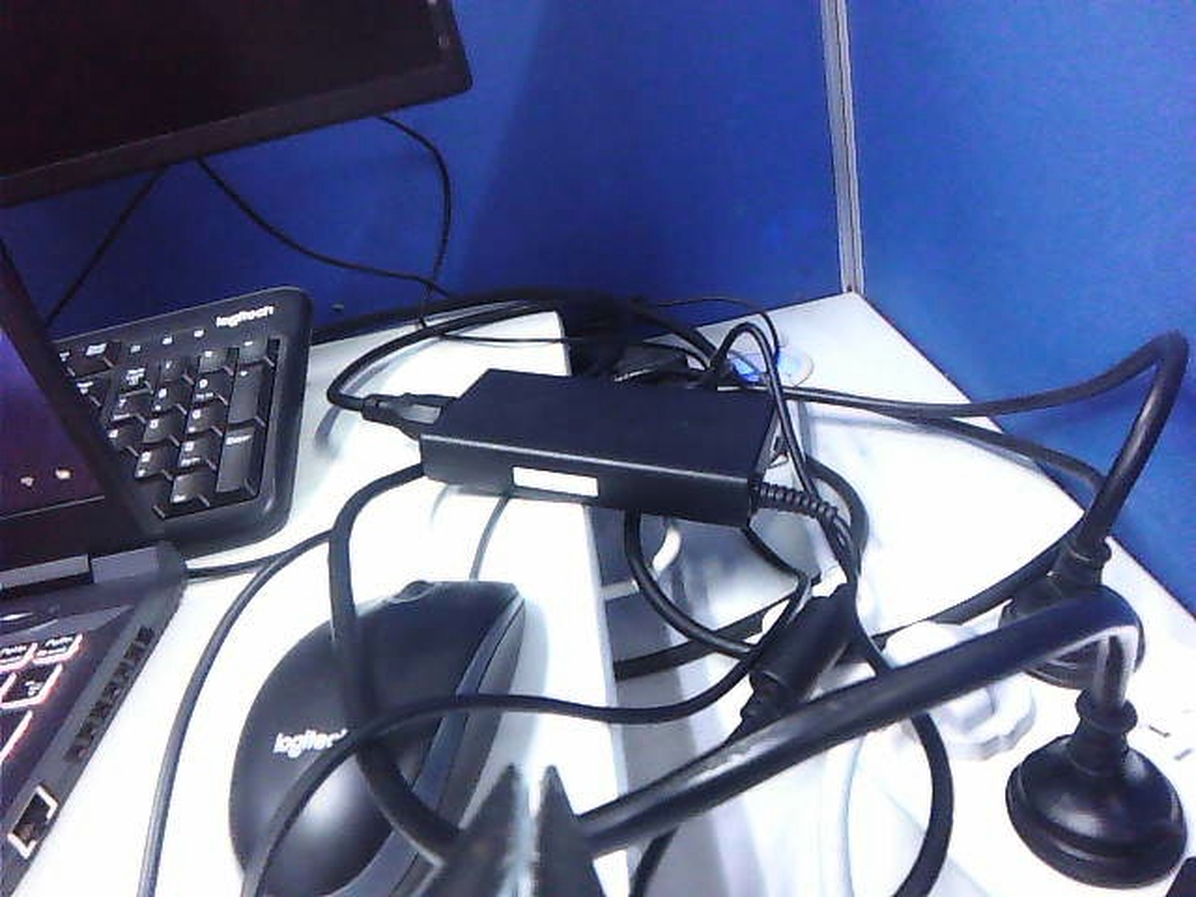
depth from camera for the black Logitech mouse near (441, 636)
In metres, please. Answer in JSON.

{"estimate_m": 0.224}

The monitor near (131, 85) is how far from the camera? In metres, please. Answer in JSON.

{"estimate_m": 0.354}

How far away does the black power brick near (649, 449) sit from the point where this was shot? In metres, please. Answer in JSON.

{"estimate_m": 0.313}

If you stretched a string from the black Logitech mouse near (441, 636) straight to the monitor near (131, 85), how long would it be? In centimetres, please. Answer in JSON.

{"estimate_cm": 28.4}

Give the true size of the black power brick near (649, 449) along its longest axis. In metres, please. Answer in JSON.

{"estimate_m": 0.130}

